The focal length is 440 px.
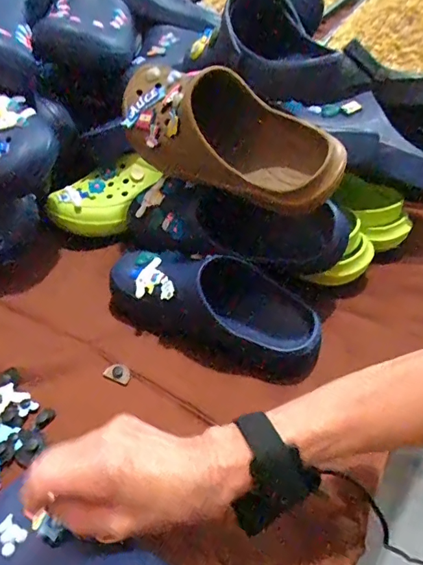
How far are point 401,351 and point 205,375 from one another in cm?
25.7

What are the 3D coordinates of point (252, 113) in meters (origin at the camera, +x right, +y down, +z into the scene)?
(0.043, -0.177, 0.465)

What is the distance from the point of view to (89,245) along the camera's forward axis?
0.669 metres

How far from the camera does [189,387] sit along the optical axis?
1.674ft

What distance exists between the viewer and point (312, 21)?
0.556 meters

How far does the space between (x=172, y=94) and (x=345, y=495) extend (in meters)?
0.435

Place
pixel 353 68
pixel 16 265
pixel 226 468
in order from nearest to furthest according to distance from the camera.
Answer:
pixel 226 468, pixel 16 265, pixel 353 68

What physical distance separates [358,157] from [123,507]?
1.793ft

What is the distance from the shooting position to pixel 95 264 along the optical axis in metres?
0.678

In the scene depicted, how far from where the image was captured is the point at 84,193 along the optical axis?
0.648 metres

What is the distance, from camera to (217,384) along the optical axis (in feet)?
1.643

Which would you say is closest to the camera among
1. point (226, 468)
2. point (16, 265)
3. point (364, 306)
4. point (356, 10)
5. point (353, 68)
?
point (226, 468)

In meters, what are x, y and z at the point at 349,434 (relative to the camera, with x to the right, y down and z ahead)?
(0.095, 0.104, 0.305)

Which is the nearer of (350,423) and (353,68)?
(350,423)

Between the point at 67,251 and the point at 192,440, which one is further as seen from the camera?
the point at 67,251

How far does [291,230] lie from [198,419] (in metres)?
0.230

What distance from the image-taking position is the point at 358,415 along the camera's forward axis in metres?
0.307

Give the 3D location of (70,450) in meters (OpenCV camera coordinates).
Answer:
(-0.094, 0.111, 0.295)

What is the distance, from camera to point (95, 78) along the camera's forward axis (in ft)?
2.150

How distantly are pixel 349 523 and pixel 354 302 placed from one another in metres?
0.262

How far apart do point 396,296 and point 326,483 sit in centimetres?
28.9

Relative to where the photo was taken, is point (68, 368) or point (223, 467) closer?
point (223, 467)

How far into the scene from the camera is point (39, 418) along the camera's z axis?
0.460m
